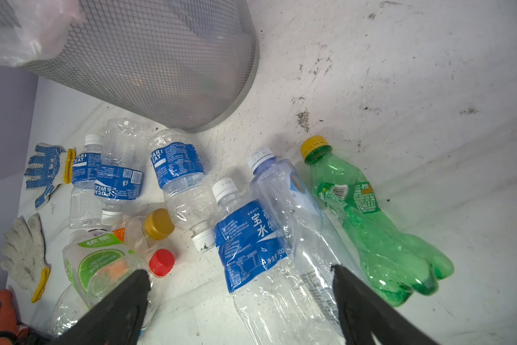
From the end effector fingertips to the yellow cap at [158, 224] it is 206 millimeters.
Straight-line range from the fingertips to the blue-labelled bottle at [316, 246]: 113 millimeters.
The lateral move that lines the hand up with the white cap at [263, 153] is 32 millimeters to the right.
Measured at the fingertips, my distance to the green bottle at [403, 264] is 127 millimeters.
